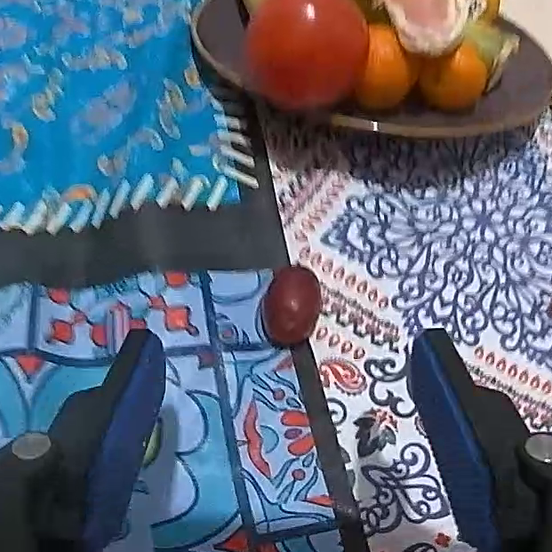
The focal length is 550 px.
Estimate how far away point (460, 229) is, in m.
0.225
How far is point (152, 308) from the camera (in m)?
0.184
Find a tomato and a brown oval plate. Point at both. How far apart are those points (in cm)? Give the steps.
Tomato: at (305, 39), depth ~ 18.5 cm
Brown oval plate: at (522, 95), depth ~ 25.2 cm
Gap across the image ~ 11.0 cm
Depth gap = 25.2 - 18.5 = 6.7 cm
Distance = sqrt(gap across the image**2 + depth gap**2) = sqrt(11.0**2 + 6.7**2) = 12.9 cm
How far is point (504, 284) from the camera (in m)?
0.210
